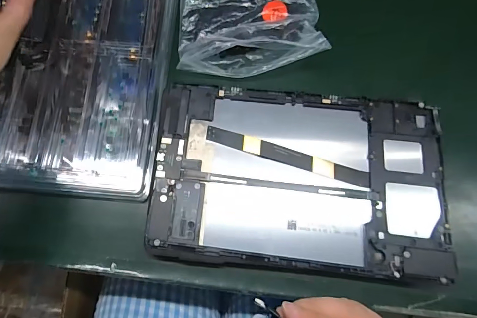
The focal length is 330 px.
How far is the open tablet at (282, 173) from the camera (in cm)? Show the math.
Opposite edges: (155, 171), (445, 195)
Actual size ≈ 24.7 cm
Size in pixels = √((445 - 155)² + (195 - 171)²) = 291 px
Depth = focal length × actual size / size in pixels = 330 × 24.7 / 291 = 28.0 cm
